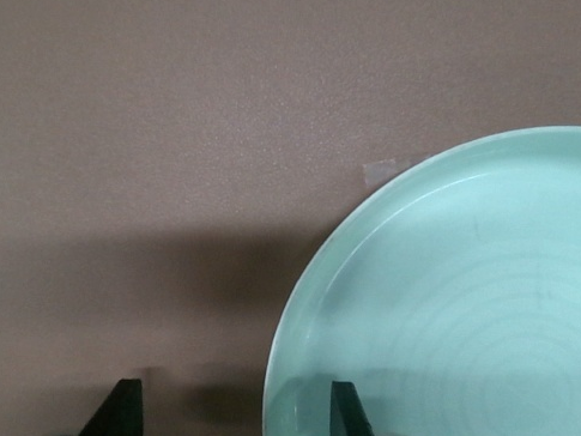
What's the 3D distance pixel (x=64, y=267) to the plate located at (x=429, y=341)? Give it in millimeters. A rough figure will do.
130
depth from camera for the plate located at (x=429, y=341)
Give it in millimeters. A rough figure will do.
162
From the viewpoint of this shot, is pixel (x=470, y=303) under 300 millimetres away? True or false?
True.
Checking: how far is pixel (x=126, y=419) from my camera right now? Give it in millimeters. A rough figure will do.
135
Find the depth of pixel (x=35, y=276). Give it in millimeters. A rough figure will do.
158
How much distance separates the camera from pixel (x=38, y=34)? Give it in millimeters. A rough figure will do.
157
